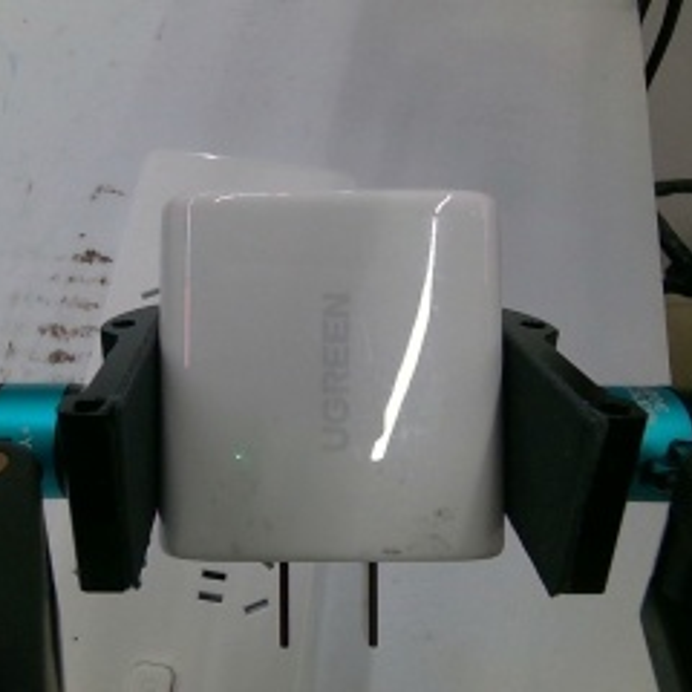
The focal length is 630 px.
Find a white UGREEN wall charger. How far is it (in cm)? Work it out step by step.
Pixel: (330, 286)
Opposite edges: (331, 194), (331, 557)
Span in the image = 557 − 194 = 363 px
Real span ≈ 5.2 cm
Depth = focal length × real span ÷ span in the image = 630 × 5.2 ÷ 363 = 9.0 cm
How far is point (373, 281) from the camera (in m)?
0.088
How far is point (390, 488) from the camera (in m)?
0.087
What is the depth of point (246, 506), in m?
0.089
